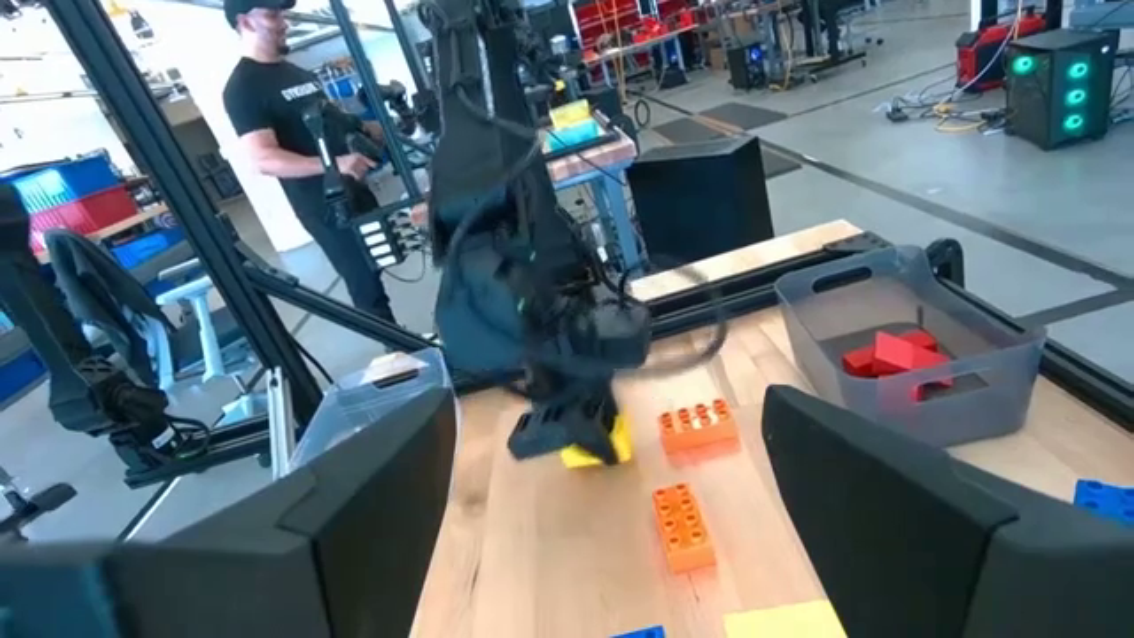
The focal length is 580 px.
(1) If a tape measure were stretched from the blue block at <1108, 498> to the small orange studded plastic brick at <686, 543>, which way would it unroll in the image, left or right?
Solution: left
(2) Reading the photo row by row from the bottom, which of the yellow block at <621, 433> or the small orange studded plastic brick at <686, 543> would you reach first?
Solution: the small orange studded plastic brick
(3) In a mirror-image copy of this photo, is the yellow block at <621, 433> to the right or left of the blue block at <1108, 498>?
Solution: right
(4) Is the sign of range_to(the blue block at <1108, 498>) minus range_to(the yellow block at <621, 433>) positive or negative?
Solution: negative
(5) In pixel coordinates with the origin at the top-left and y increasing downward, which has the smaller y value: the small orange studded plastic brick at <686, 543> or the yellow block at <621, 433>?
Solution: the yellow block
